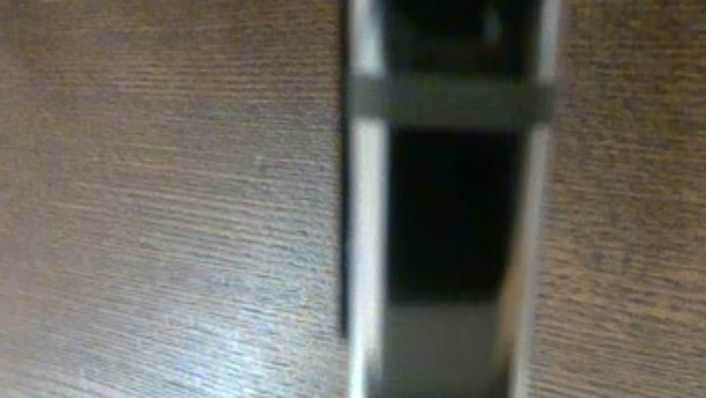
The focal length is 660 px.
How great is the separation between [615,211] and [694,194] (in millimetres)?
14

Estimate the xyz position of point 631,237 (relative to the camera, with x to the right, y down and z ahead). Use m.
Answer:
(0.049, 0.007, 0.111)

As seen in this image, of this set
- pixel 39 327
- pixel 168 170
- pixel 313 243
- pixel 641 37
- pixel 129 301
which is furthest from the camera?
pixel 39 327

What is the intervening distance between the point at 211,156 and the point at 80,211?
70 mm

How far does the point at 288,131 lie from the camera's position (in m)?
0.156

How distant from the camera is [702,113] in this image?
10.0cm

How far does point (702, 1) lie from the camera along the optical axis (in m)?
0.096

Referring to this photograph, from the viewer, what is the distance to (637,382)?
0.116m

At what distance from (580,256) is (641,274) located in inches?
0.45

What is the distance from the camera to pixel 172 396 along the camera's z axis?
21.7 cm

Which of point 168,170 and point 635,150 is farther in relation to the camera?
point 168,170

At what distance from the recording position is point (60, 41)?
204 millimetres

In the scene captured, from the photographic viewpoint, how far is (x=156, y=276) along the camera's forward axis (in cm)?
20.5

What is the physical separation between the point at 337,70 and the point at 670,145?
0.070 meters

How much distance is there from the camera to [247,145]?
0.166 metres

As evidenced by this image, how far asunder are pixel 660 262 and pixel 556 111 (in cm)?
3.2

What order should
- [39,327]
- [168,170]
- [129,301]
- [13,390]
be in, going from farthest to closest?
[13,390] → [39,327] → [129,301] → [168,170]

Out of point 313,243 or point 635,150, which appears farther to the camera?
point 313,243

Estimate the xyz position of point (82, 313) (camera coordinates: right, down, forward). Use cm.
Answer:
(-9.2, 4.0, 23.8)

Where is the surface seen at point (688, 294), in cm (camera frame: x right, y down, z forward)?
(5.8, 1.6, 10.7)

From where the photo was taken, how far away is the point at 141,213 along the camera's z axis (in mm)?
201

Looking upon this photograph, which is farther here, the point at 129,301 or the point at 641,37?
the point at 129,301
